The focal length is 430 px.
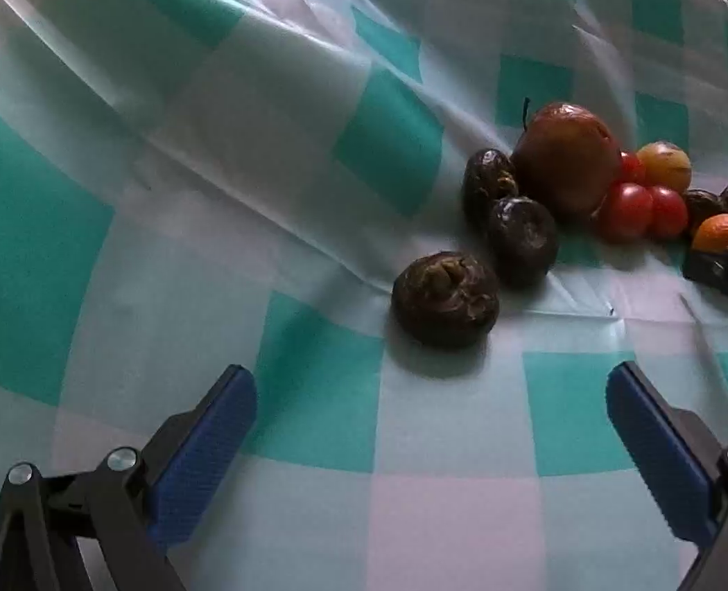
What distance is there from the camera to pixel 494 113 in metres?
0.255

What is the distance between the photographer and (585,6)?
237mm

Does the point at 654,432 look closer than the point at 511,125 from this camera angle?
Yes

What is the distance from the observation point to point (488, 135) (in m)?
0.224

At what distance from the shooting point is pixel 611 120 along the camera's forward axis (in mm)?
251

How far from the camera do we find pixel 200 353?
0.395ft

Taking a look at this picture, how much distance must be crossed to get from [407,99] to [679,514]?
18.2cm

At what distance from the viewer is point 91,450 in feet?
0.319

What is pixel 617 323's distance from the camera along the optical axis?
0.180 m

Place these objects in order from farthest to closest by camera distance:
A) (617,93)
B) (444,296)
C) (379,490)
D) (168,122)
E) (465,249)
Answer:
(617,93)
(465,249)
(444,296)
(379,490)
(168,122)

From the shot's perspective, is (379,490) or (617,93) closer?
(379,490)

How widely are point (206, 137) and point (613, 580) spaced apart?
200 mm

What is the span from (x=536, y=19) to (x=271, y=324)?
0.896 feet

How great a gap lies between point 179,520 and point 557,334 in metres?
0.164

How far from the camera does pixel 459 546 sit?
120 mm

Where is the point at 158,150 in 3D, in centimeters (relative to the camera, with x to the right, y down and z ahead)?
(-6.3, -4.1, 11.2)

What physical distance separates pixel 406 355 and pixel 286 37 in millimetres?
128

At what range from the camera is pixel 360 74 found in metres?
0.154

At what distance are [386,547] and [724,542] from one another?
102 mm

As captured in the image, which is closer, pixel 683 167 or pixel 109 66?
pixel 109 66

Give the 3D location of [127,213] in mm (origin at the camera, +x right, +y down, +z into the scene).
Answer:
(-69, -21, 108)

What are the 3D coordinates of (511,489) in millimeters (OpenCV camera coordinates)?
(48, 69, 132)

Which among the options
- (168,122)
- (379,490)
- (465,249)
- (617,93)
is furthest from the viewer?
(617,93)
